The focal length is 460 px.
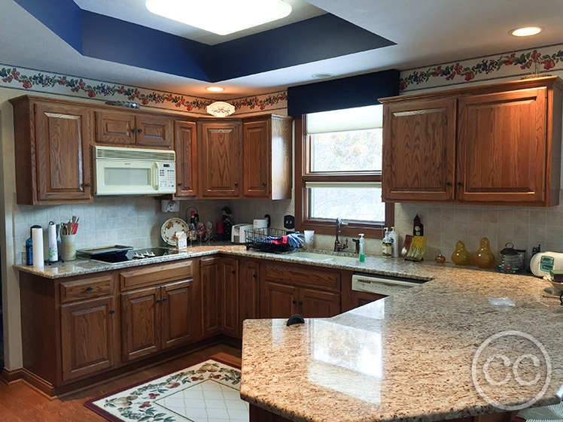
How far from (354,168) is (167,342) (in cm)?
218

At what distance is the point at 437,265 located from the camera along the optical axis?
3381 millimetres

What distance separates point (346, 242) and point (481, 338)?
88.7 inches

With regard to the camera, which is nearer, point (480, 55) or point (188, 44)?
point (480, 55)

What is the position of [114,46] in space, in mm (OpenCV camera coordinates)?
(-1188, -1174, 3271)

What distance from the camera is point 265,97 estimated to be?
4562 mm

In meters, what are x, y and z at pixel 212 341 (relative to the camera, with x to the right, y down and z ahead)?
(-0.64, 1.21, 4.26)

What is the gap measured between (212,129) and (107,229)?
4.34 ft

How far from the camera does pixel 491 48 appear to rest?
3062 millimetres

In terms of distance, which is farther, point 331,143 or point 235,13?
point 331,143

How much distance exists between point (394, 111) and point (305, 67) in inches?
29.6

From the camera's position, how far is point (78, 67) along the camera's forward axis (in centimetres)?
346

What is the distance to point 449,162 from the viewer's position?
3125 mm

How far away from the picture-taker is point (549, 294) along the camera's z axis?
247 centimetres

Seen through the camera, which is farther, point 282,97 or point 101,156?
point 282,97

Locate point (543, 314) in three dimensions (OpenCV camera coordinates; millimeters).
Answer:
(1219, 479, 2135)

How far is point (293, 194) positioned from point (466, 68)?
6.11ft

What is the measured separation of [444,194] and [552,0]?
1318 millimetres

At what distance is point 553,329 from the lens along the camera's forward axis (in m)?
1.91

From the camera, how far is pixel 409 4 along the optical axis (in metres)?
2.27

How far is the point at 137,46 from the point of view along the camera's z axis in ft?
11.2

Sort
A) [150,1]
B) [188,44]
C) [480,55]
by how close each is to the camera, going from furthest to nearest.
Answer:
[188,44] > [480,55] > [150,1]

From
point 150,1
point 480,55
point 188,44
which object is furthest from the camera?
point 188,44
